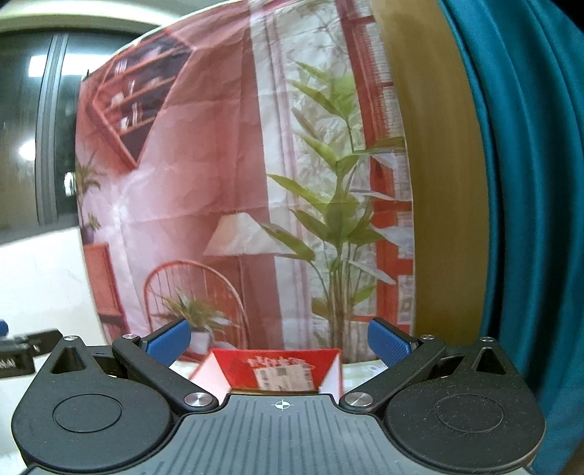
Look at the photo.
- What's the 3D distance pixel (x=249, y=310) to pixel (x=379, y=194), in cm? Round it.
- approx 52cm
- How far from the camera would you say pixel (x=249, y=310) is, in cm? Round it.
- Maybe 84cm.
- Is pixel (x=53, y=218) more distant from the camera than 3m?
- No.
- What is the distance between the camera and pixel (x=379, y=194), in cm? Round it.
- The camera is 68cm from pixel (x=379, y=194).
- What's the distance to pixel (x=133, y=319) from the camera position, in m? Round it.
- Approximately 0.99m.
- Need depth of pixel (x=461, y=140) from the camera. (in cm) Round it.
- It's about 59cm away.
